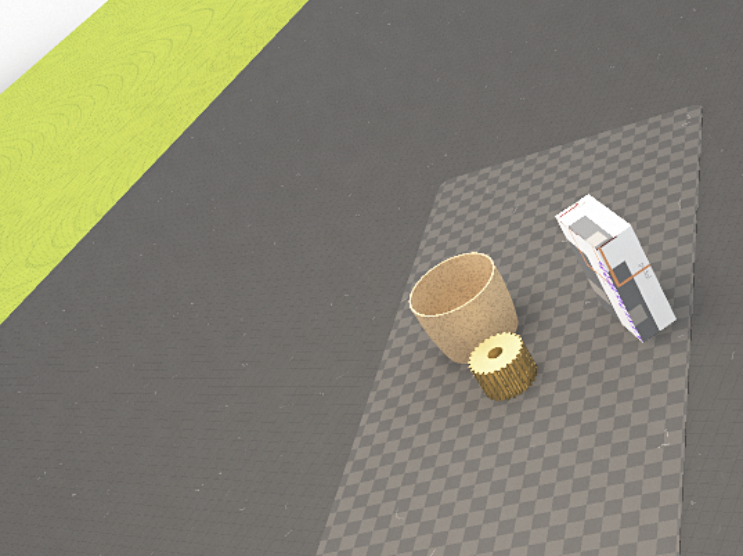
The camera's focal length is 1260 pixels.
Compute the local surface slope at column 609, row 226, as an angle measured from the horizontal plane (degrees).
About 0°
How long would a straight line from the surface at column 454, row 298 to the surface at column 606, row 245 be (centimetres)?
About 16.0cm
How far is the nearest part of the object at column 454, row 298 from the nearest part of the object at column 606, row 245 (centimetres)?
About 5.5cm
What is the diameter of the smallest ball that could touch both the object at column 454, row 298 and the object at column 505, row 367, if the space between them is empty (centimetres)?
About 1.1cm
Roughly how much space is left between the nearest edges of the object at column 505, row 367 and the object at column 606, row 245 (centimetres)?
About 5.5cm
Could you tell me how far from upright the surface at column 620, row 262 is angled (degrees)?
About 0°
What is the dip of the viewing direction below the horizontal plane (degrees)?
About 29°
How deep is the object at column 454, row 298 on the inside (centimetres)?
About 4.3cm
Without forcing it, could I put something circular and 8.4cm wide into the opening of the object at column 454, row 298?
No
